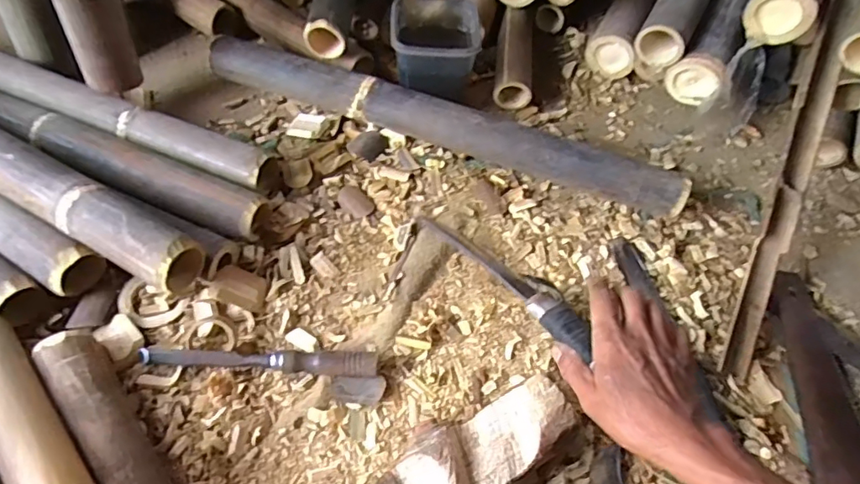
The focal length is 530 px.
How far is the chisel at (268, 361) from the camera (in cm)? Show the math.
Endpoints: (141, 359), (378, 364)
Real size ≈ 24.6 cm
Apparent size = sqrt((378 - 141)^2 + (364 - 359)^2) = 237 px
Distance from the camera = focal length * real size / apparent size = 530 * 24.6 / 237 = 55.0 cm
